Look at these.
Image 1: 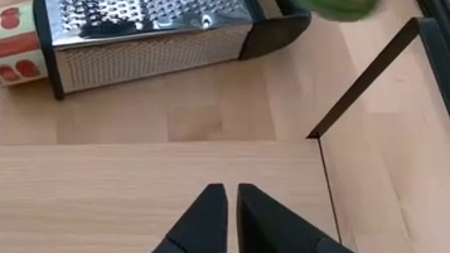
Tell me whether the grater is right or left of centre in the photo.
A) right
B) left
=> B
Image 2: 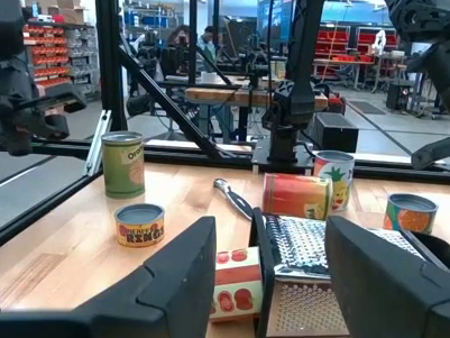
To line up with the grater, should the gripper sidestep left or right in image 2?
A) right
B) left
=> A
